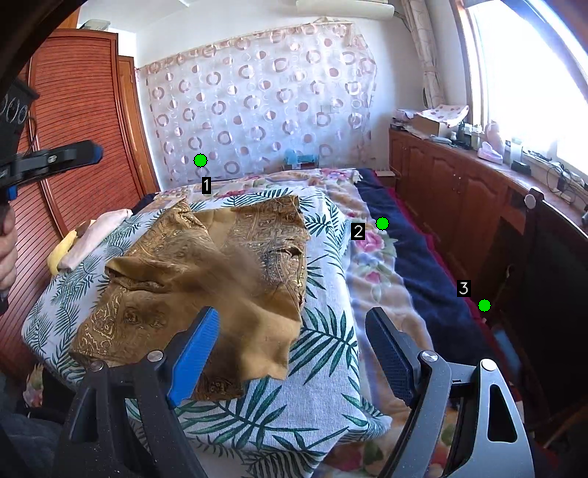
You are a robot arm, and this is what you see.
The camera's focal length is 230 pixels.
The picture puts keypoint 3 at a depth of 0.92 m.
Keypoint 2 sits 0.95 m from the camera.
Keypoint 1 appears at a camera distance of 2.02 m.
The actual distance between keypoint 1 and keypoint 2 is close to 1.86 m.
